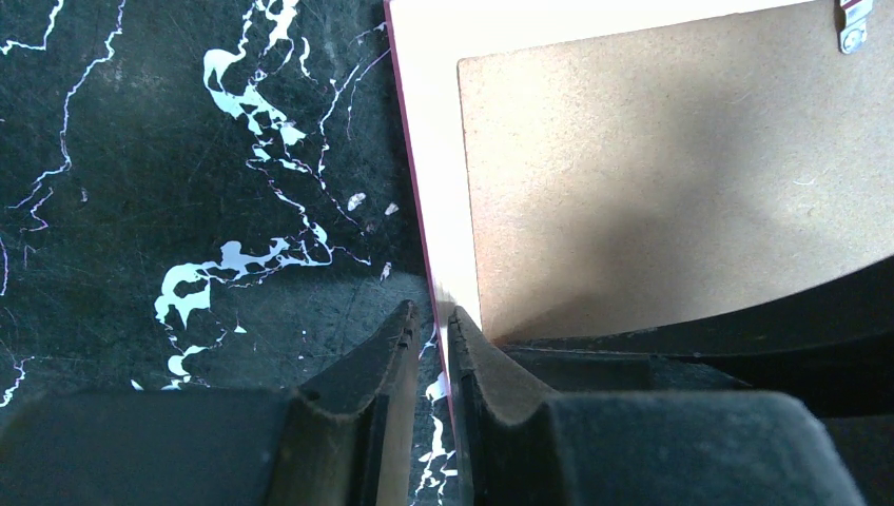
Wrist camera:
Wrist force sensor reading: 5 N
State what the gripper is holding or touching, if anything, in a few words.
Apparently the edge of the white-bordered board

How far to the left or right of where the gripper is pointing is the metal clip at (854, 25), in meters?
right by 0.129

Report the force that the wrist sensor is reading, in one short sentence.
The wrist sensor is reading 5 N.

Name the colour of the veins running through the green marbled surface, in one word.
Black-not-green

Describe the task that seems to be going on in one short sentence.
The gripper seems to be handling a flat brown board with a white border on a marbled surface.

